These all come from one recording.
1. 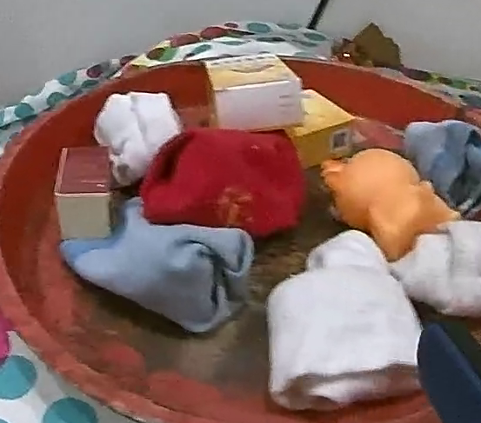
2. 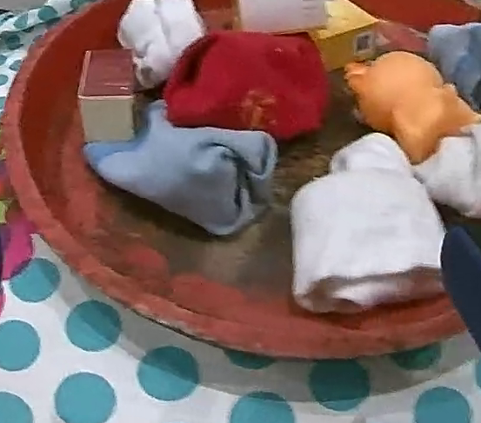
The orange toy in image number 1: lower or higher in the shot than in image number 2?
Lower
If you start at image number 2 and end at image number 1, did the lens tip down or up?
Up
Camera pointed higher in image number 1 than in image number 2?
Yes
